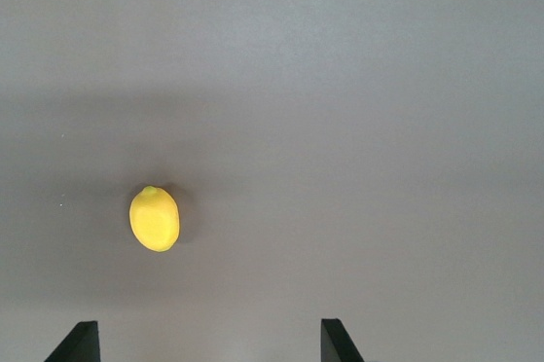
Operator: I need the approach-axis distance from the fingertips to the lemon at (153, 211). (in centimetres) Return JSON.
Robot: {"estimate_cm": 31.8}
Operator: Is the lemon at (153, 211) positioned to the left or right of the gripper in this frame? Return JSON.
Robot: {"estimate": "left"}
